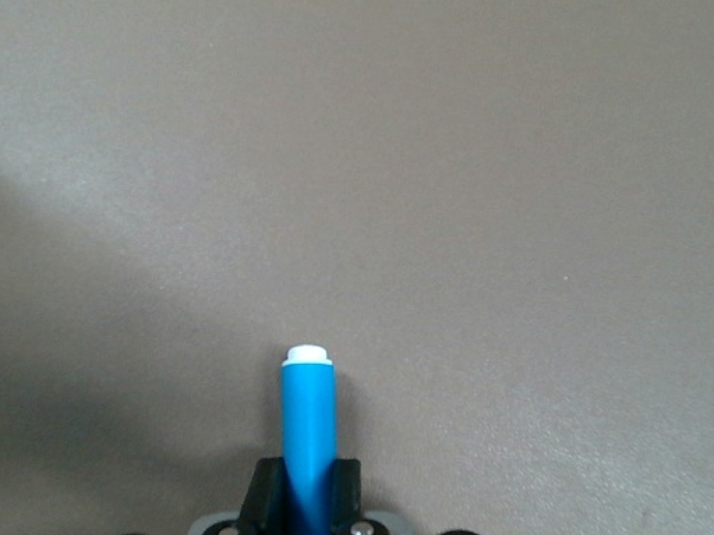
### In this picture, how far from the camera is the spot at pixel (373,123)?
The depth is 20.8 cm.

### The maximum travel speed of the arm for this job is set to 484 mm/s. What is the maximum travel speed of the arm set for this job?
The maximum travel speed of the arm is set to 484 mm/s.

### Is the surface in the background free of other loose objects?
Yes, it is.

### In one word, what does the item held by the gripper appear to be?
Marker

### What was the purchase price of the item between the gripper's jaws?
The price of the item cannot be determined from the photo.

